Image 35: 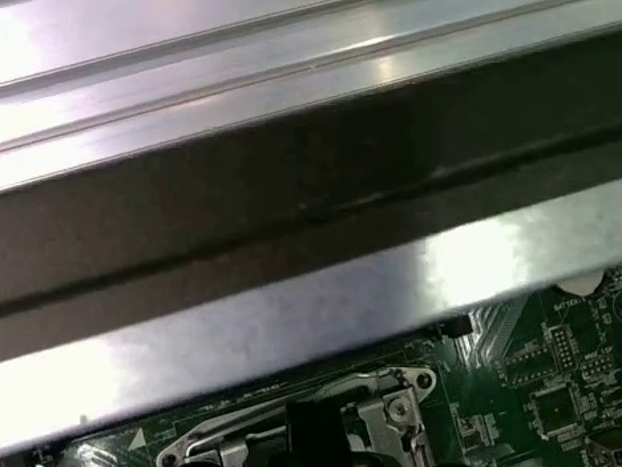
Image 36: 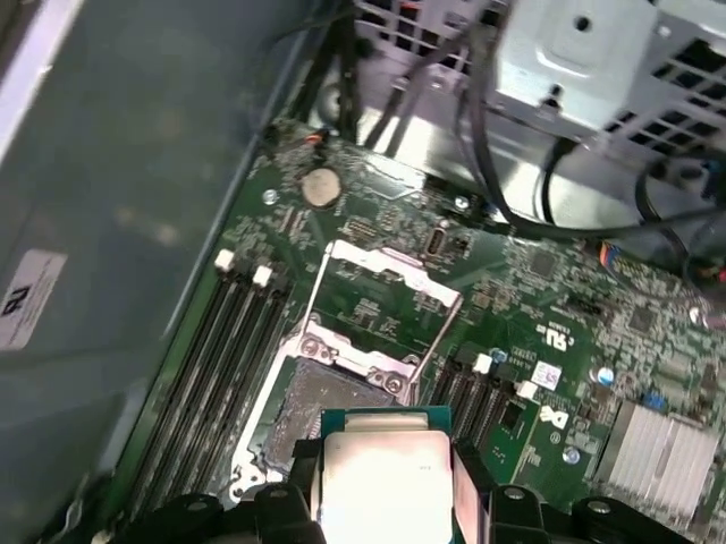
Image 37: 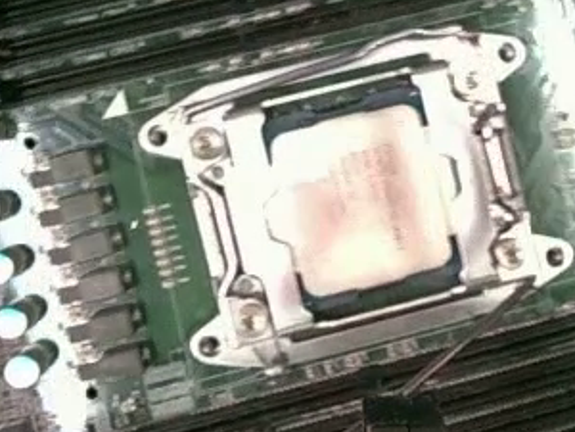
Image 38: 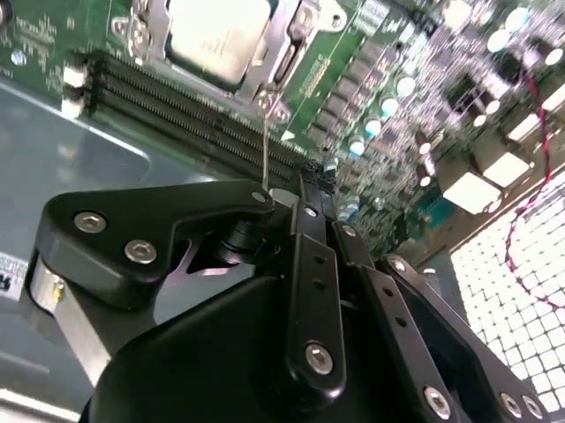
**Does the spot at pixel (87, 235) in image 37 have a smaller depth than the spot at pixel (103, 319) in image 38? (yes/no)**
no

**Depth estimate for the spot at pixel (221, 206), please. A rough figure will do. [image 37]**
20 centimeters

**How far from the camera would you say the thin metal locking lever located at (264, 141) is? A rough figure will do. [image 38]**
21 centimeters

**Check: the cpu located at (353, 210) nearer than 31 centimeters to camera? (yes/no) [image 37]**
yes

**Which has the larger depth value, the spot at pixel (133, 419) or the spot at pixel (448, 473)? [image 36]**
the spot at pixel (133, 419)

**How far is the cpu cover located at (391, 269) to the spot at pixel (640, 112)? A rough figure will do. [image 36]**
15 centimeters

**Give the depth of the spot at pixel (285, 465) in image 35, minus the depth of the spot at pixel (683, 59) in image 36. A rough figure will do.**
-7 centimeters

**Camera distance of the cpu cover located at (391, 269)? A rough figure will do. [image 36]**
24 centimeters

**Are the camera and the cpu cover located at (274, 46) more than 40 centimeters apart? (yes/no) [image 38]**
no

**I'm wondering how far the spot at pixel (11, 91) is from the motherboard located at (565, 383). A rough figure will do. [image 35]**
24 centimeters

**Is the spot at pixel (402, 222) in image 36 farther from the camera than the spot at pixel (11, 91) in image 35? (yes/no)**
yes

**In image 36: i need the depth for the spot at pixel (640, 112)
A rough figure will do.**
22 centimeters

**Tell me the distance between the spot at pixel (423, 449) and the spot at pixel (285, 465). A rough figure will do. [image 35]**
10 centimeters

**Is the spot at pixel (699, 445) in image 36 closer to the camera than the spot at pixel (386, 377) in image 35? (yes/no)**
no

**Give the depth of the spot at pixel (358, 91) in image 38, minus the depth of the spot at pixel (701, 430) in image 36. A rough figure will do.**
-5 centimeters

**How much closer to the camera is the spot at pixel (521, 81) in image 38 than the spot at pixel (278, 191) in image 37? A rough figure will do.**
4 centimeters

